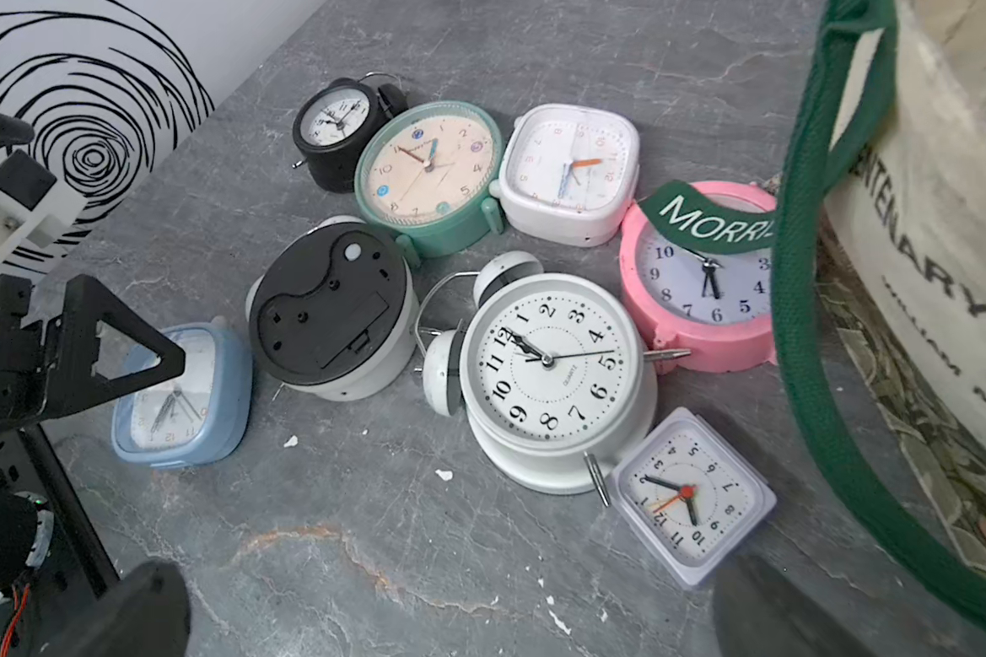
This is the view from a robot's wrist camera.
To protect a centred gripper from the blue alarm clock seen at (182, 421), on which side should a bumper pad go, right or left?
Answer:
Left
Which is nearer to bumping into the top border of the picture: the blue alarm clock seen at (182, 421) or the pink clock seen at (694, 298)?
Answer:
The pink clock
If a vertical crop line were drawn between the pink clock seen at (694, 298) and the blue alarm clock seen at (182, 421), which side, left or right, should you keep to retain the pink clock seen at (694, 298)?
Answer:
Right
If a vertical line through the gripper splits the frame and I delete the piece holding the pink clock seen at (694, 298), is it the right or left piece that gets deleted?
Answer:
Right
